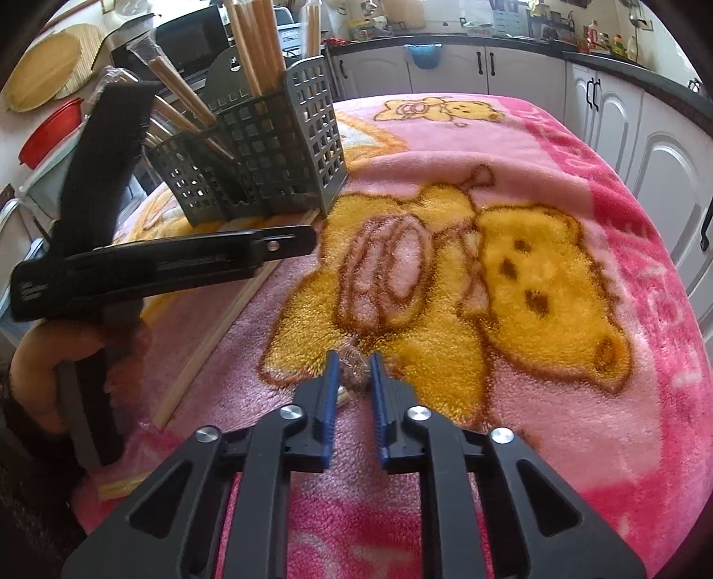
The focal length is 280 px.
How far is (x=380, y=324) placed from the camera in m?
0.137

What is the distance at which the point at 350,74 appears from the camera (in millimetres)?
1181

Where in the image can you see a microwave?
[187,40]

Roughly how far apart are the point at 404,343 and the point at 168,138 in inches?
9.91

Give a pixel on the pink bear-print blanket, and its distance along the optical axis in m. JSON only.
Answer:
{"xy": [512, 249], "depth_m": 0.149}

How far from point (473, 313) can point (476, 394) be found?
0.043 metres

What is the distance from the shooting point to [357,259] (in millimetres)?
170

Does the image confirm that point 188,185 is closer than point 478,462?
No

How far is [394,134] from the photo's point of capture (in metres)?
0.298

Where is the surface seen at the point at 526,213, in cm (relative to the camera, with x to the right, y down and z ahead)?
(12.6, -5.8, 16.5)

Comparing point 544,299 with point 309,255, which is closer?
point 544,299

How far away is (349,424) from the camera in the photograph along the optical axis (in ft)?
0.354

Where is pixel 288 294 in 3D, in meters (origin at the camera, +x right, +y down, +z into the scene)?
(-0.040, 0.001, 0.164)

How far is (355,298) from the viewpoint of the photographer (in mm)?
151

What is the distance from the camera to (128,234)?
33.8cm

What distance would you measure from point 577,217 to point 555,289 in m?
0.084

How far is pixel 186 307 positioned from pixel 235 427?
10.9 cm

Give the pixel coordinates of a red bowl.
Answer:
(48,129)

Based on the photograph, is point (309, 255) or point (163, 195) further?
point (163, 195)

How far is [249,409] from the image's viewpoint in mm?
120
